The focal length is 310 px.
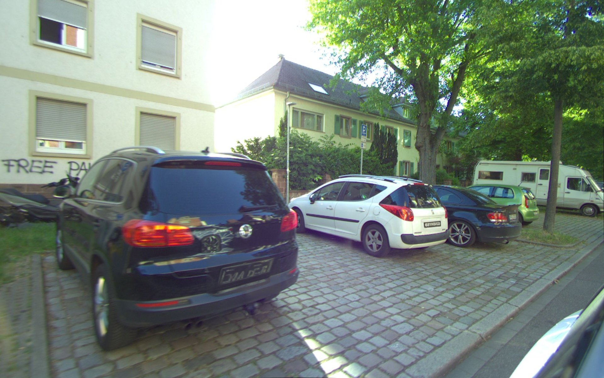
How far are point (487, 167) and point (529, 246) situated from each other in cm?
1487

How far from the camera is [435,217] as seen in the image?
5.93 m

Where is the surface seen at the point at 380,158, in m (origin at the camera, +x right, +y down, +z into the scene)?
(5.21, -1.60, 19.78)

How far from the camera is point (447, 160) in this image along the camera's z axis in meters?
34.1

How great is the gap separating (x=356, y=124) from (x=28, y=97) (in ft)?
64.4

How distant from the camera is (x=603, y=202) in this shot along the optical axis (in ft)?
54.1

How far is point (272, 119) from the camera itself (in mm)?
19267

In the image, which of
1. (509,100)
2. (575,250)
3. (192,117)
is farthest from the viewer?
(192,117)

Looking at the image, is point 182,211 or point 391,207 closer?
point 182,211

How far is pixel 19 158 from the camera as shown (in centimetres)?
869

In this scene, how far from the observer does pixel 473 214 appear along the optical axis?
7.11m

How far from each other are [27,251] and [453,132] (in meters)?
32.0

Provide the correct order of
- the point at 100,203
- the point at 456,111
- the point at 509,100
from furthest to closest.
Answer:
the point at 456,111 → the point at 509,100 → the point at 100,203

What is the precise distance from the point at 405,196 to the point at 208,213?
4144 millimetres

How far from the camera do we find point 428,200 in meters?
5.85

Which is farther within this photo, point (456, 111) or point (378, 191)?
point (456, 111)

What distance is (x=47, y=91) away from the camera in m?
9.03

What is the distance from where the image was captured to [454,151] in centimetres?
3448

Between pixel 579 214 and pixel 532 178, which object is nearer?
pixel 579 214

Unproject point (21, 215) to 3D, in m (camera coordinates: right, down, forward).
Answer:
(-6.12, 0.64, 6.90)

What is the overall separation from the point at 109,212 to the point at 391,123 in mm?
26869

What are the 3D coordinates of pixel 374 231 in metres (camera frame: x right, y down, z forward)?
(1.51, 0.88, 6.13)

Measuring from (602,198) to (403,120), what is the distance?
14.4m
